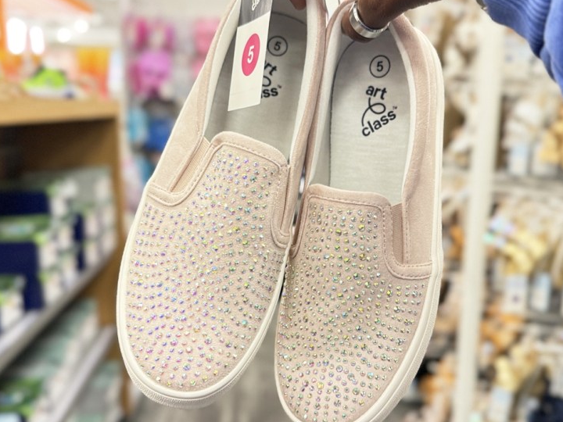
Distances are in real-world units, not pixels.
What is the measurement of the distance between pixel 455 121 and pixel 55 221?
151 cm

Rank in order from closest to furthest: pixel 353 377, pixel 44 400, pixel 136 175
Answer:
pixel 353 377 < pixel 44 400 < pixel 136 175

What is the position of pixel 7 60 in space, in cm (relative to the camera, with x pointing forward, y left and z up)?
(233, 113, 62)

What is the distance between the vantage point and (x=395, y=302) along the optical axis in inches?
18.1

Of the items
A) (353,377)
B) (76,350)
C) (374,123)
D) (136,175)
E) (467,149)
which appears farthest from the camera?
(136,175)

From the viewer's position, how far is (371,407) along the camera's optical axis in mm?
424

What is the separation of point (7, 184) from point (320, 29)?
153 centimetres

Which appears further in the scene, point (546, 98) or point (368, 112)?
point (546, 98)

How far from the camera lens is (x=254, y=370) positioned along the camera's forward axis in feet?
8.98

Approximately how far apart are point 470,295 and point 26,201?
1336mm

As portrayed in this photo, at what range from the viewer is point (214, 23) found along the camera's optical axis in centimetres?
324

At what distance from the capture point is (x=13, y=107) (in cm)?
116

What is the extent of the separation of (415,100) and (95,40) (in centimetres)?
1145

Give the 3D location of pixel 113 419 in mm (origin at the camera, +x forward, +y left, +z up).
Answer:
(2139, 621, -771)

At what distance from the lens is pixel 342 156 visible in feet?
1.78

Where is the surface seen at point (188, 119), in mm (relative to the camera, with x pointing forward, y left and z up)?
(511, 85, 83)

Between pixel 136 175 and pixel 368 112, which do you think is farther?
pixel 136 175

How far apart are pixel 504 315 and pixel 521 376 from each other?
7.3 inches

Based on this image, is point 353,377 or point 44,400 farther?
point 44,400

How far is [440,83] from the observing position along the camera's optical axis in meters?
0.46

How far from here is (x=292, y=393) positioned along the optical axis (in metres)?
0.45

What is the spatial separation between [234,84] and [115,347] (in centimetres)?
199

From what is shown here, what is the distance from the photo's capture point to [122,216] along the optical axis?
223 centimetres
